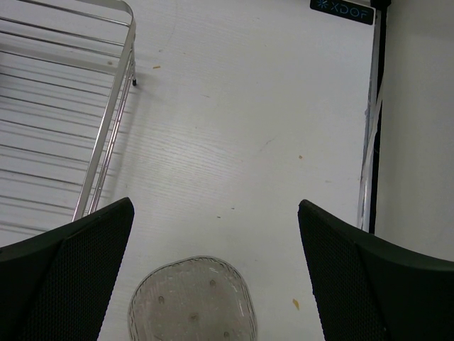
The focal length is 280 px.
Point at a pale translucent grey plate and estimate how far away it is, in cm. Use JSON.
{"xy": [194, 298], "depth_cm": 34.3}
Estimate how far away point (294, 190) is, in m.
0.388
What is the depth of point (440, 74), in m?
0.342
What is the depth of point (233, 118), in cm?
39.9
